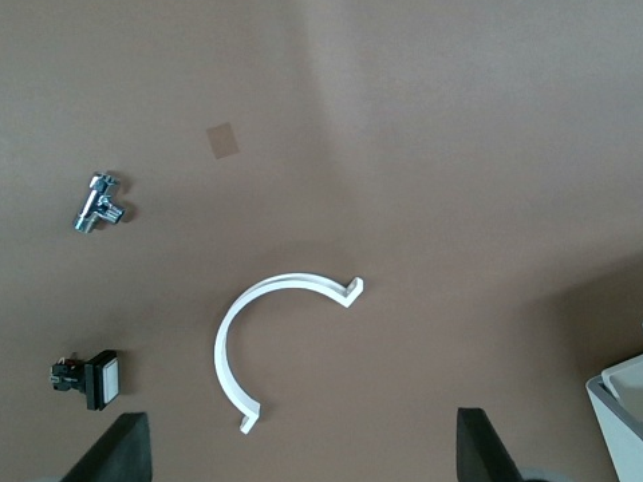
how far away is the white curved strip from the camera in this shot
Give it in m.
0.517 m
